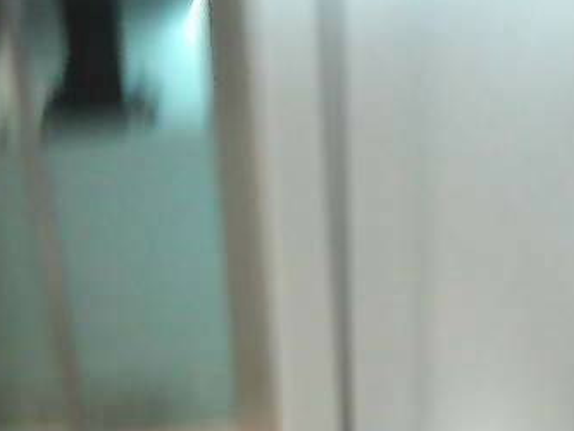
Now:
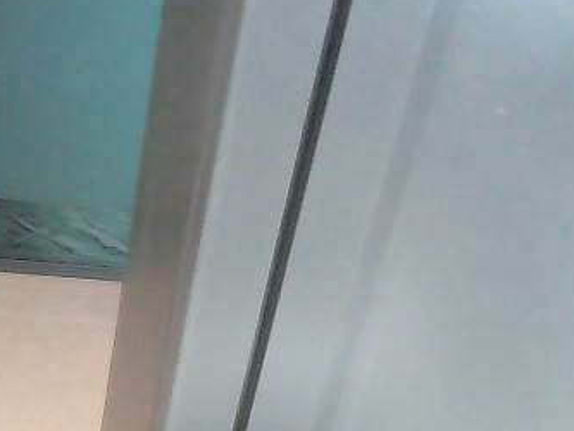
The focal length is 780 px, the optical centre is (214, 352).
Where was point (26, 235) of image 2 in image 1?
[161, 412]
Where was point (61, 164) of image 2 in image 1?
[180, 343]
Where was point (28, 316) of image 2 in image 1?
out of view
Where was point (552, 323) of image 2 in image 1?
out of view
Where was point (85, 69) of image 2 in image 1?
[185, 258]
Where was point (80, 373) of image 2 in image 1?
out of view
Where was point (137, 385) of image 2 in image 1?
out of view
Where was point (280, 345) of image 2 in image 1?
out of view
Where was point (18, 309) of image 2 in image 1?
out of view
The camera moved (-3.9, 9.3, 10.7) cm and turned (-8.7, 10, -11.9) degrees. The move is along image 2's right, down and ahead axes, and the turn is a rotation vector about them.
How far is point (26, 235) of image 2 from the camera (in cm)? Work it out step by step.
Same point in image 1: (161, 412)
Lens distortion: small
With the camera's turn undone = (161, 412) rotated by (8.7, -10, 11.9) degrees = (23, 267)
Parallax in y = 267 - 235 = 32 px
Pixels from centre = 267 - 352 = -85 px
Depth = (focal length * move down - pixels from centre * move ahead) / parallax = (780 * 9.3 - (-85) * 10.7) / 32 = (7254 - (-909.5)) / 32 = 8163.5 / 32 = 255.1 cm
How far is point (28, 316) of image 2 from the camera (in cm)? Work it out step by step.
Same point in image 1: out of view, so can't triangulate
Estimated depth: about 229.9 cm
